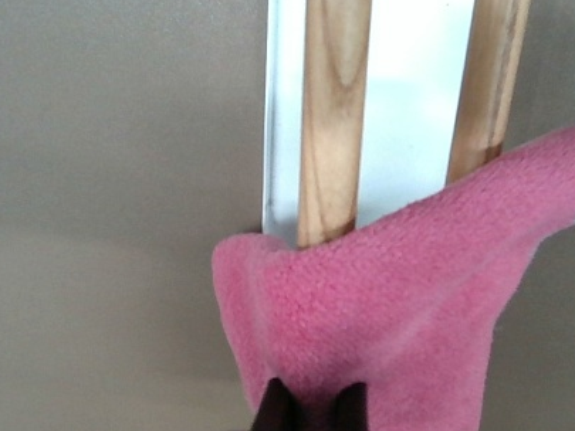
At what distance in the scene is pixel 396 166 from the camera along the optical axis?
0.259m

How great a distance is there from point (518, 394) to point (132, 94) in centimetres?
26.1

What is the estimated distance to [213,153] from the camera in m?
0.274

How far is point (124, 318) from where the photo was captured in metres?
0.315

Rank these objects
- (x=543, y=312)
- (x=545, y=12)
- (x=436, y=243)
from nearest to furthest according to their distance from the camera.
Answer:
(x=436, y=243), (x=545, y=12), (x=543, y=312)

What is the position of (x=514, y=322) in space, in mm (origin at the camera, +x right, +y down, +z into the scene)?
(123, 58, 284)

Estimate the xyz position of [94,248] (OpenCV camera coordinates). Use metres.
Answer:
(-0.100, 0.018, 0.301)

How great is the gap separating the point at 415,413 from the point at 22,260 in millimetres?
234

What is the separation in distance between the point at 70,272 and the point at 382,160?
0.583 ft

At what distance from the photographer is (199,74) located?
261mm

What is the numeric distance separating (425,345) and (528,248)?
0.137 ft

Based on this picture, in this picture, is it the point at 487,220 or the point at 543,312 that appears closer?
the point at 487,220

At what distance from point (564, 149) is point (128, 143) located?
0.203 m

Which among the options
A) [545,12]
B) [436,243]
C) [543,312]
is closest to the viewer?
[436,243]

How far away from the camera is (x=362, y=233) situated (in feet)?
0.446

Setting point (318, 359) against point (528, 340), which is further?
point (528, 340)

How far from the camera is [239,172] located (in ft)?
0.903

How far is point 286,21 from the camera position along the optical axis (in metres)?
0.241

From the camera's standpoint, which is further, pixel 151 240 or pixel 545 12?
pixel 151 240

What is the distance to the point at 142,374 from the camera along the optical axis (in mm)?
327

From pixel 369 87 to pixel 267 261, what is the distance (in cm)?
13.1

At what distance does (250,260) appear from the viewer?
0.159 metres

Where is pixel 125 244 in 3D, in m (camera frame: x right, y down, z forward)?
(-0.084, 0.015, 0.298)
